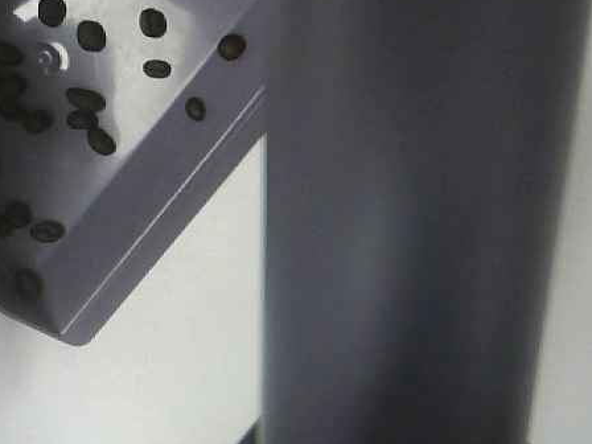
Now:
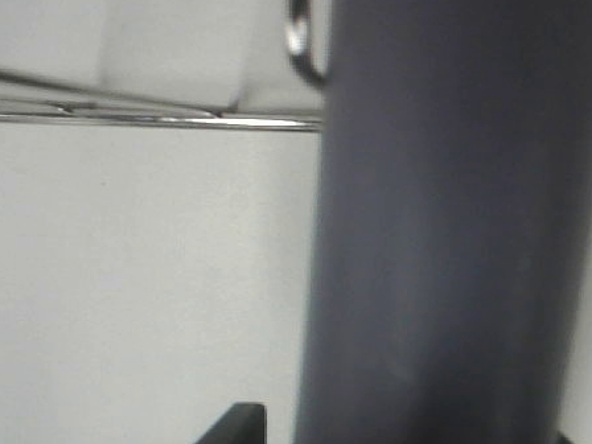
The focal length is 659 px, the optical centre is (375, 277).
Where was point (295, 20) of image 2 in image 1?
out of view
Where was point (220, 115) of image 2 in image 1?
out of view
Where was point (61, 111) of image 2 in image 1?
out of view
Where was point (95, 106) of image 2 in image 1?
out of view
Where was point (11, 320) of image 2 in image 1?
out of view
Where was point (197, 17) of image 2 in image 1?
out of view
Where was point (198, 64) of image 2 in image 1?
out of view
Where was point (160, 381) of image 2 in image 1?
out of view
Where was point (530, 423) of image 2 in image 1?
on the gripper
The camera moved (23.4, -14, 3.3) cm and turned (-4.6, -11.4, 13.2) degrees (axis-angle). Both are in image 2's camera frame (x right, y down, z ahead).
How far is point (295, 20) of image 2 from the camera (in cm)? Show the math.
In image 1: out of view, so can't triangulate
Depth ≈ 16.2 cm
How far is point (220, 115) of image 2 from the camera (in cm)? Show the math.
In image 1: out of view, so can't triangulate
Depth ≈ 17.1 cm
